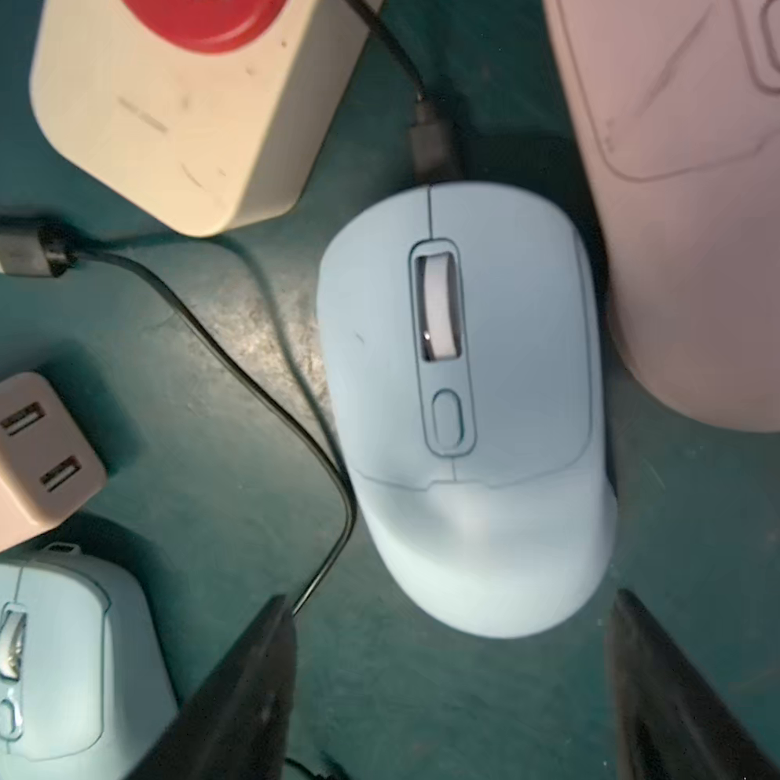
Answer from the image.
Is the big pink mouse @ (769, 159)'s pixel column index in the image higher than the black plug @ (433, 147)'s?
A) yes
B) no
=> A
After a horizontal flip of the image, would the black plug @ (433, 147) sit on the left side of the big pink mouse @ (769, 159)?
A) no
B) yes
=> A
